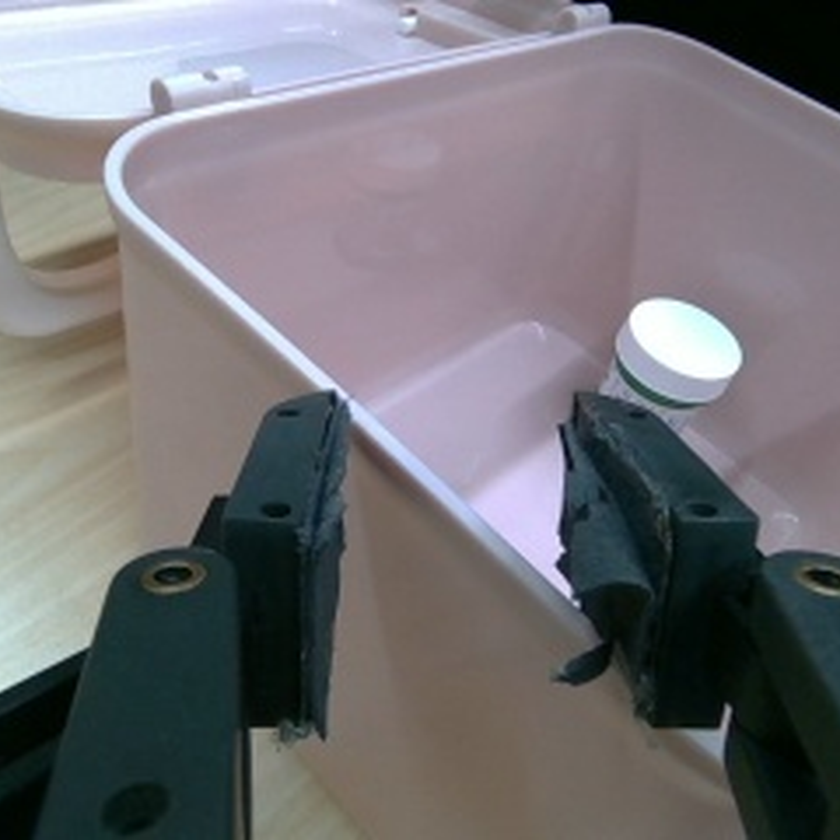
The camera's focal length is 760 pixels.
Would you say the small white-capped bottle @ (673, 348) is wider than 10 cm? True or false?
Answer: False
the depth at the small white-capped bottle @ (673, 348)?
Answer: 25.4 cm
